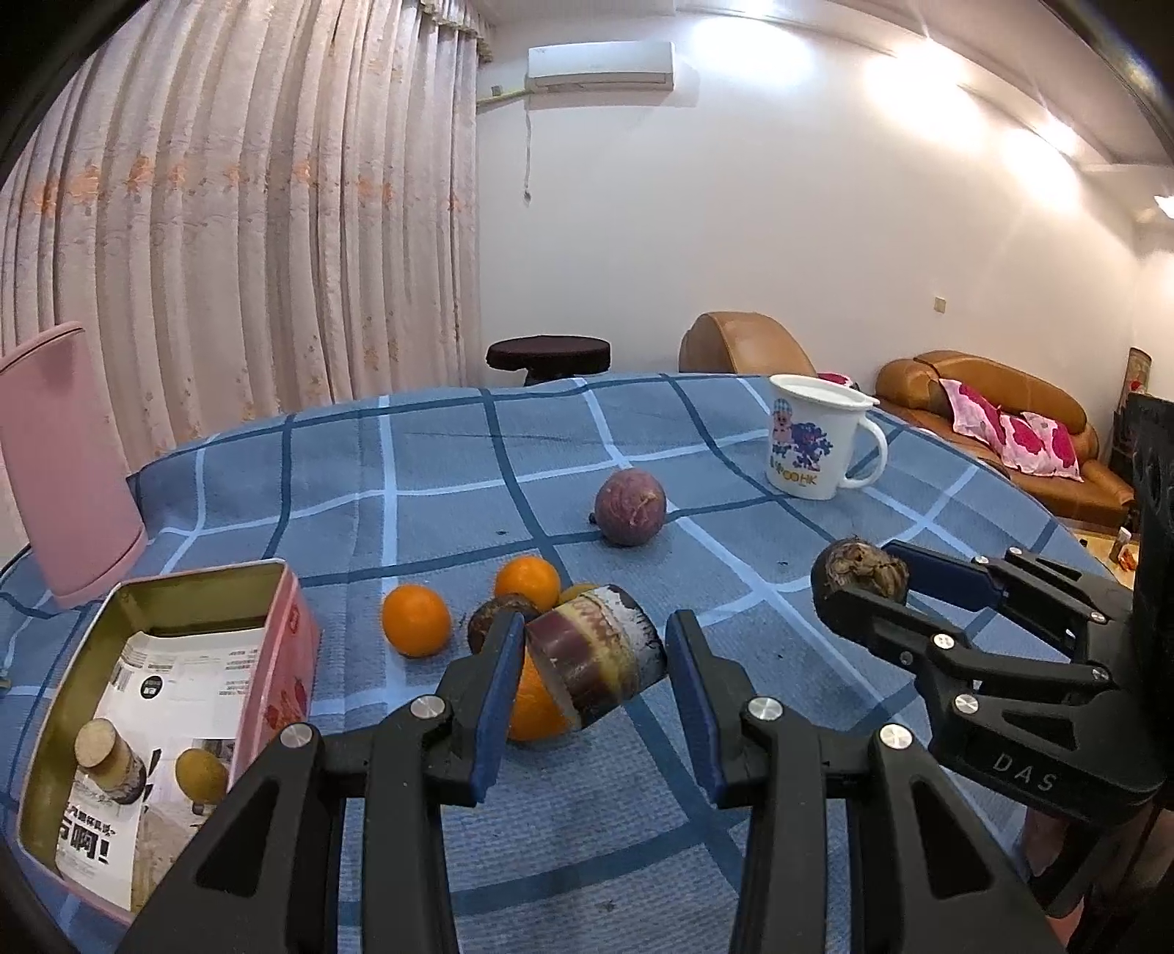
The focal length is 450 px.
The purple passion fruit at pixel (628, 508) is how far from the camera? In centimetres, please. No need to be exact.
I'd estimate 28 centimetres.
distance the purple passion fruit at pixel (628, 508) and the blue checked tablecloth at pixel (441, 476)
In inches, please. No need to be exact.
The distance is about 7 inches.
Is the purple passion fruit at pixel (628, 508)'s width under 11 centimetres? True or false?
True.
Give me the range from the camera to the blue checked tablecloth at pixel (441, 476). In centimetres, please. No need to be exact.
Estimated at 38 centimetres.
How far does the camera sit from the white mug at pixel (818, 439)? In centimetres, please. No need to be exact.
Its depth is about 35 centimetres.
